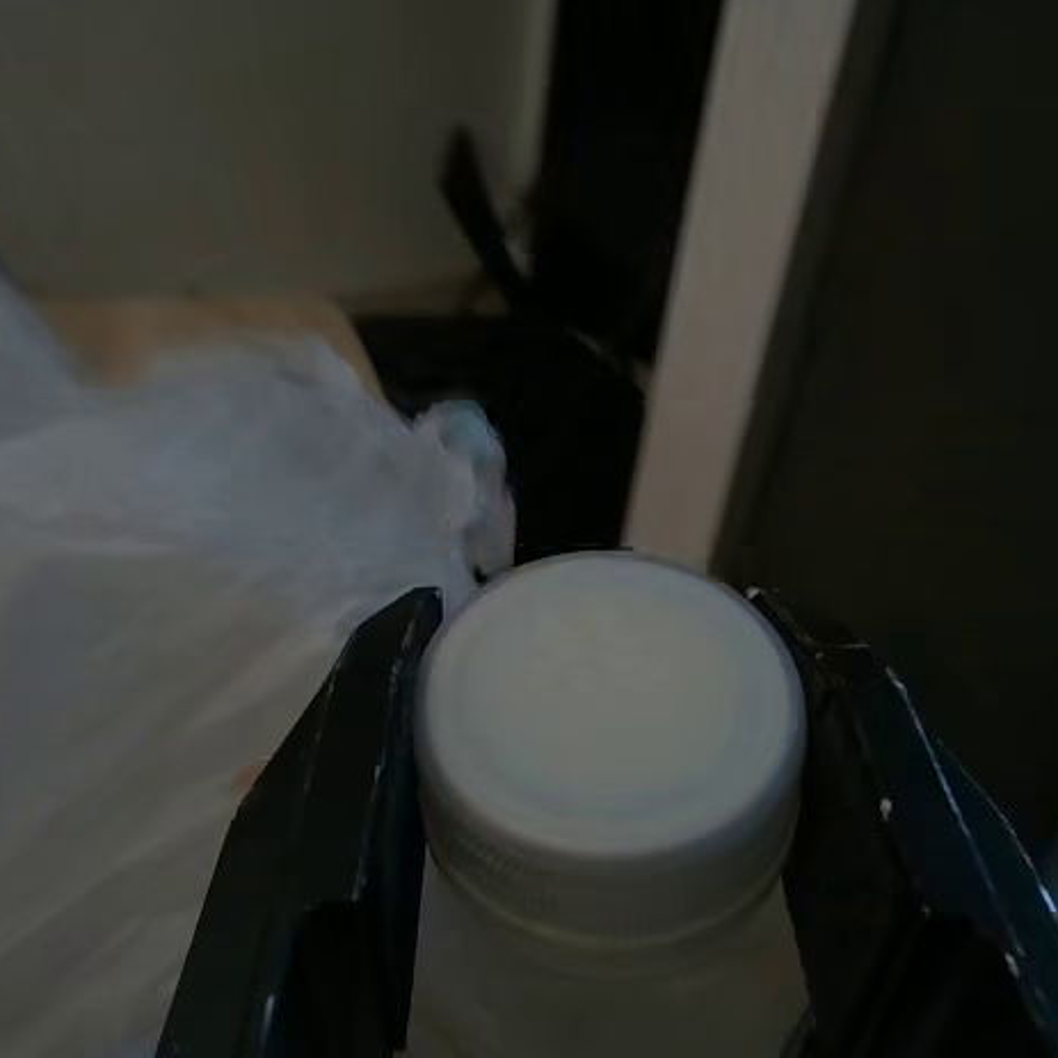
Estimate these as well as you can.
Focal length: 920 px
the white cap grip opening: 1.3 inches
